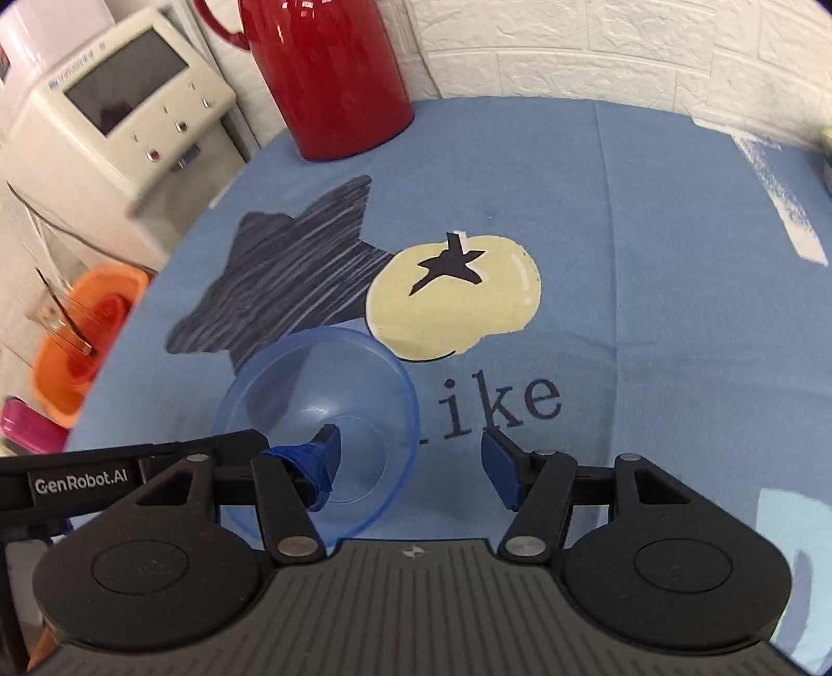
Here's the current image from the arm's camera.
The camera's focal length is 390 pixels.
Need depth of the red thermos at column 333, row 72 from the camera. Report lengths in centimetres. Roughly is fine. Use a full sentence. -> From where the picture was taken, the red thermos at column 333, row 72 is about 31 centimetres away.
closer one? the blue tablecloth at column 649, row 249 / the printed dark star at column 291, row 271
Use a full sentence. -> Comparing the blue tablecloth at column 649, row 249 with the printed dark star at column 291, row 271, the nearer to the camera is the blue tablecloth.
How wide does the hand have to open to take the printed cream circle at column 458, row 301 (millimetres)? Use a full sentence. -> A gripper closing on the printed cream circle at column 458, row 301 needs an opening of about 111 millimetres.
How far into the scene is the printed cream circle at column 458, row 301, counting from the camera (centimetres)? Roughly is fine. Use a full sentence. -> In camera coordinates, the printed cream circle at column 458, row 301 has a depth of 23 centimetres.
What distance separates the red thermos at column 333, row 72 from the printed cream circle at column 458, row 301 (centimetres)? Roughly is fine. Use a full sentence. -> The printed cream circle at column 458, row 301 lies at a distance from the red thermos at column 333, row 72 of about 27 centimetres.
